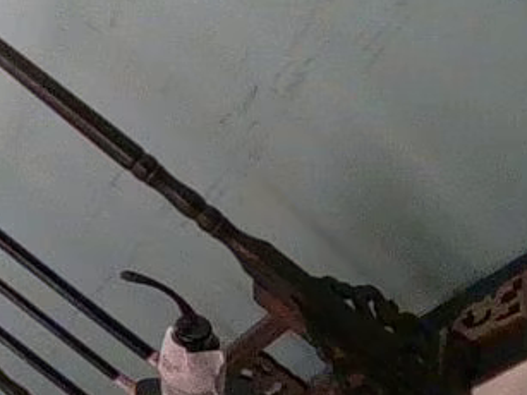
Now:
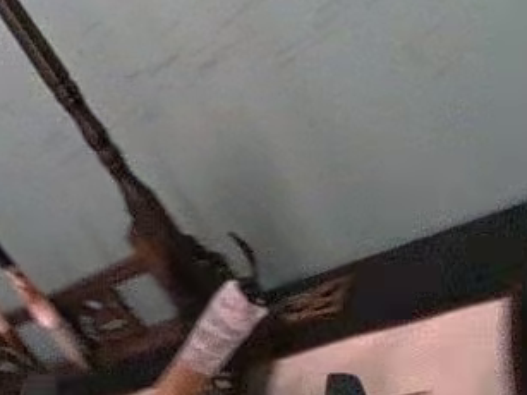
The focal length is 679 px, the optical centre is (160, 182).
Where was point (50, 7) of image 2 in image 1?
[120, 78]
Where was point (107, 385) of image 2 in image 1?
out of view
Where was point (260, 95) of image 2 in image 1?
[360, 98]
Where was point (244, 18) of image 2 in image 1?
[315, 24]
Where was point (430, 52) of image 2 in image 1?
out of view
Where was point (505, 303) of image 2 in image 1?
out of view
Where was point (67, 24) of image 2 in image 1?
[142, 89]
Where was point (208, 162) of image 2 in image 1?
[329, 184]
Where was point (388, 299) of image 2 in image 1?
out of view
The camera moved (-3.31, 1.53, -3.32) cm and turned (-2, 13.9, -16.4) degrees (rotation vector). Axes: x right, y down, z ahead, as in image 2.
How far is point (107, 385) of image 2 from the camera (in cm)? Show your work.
Same point in image 1: out of view, so can't triangulate
Estimated depth: about 51.0 cm
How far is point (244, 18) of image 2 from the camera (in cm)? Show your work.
Same point in image 1: (315, 24)
Lens distortion: small
Corrected for the turn = (315, 24) rotated by (2, -13.9, 16.4) degrees = (191, 31)
Disparity in x = 191 - 244 = -53 px
Pixels from centre = 191 - 160 = 31 px
Depth = (focal length * move right - pixels from centre * move ahead) / disparity = (679 * (-3.31) - 31 * (-3.32)) / (-53) = (-2247.49 - (-102.92)) / (-53) = -2144.57 / (-53) = 40.5 cm
